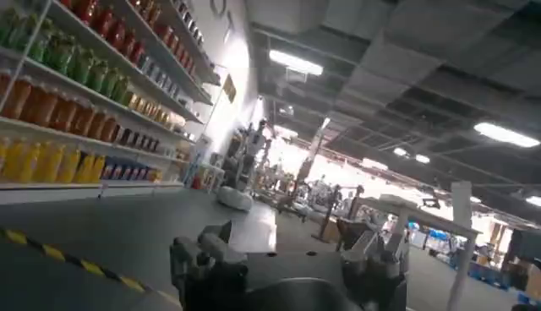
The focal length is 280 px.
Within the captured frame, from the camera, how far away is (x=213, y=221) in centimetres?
307.3

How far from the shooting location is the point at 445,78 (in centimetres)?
460.7

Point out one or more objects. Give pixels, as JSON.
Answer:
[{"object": "shelves", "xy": [76, 93]}]
